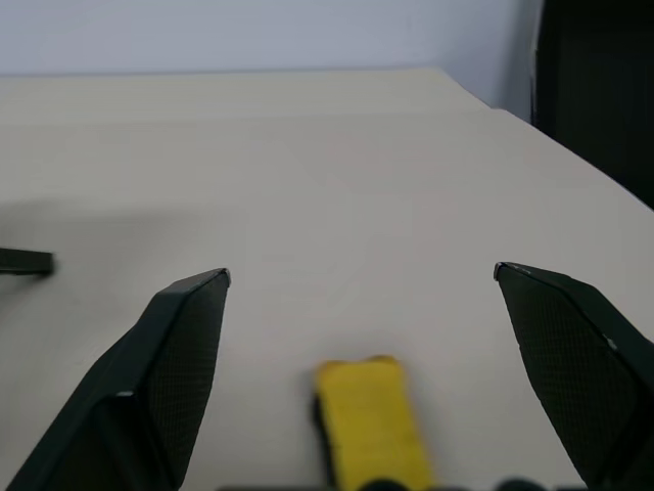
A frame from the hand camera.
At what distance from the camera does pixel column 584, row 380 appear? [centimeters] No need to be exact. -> 7 centimeters from the camera.
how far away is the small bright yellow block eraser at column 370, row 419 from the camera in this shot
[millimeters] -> The camera is 132 millimeters from the small bright yellow block eraser at column 370, row 419.
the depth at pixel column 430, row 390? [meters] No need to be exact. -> Close to 0.15 meters.
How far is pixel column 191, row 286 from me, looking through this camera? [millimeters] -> Depth: 82 millimeters.
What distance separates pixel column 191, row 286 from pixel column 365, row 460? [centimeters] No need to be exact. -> About 8 centimeters.
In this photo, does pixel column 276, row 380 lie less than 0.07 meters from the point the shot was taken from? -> no
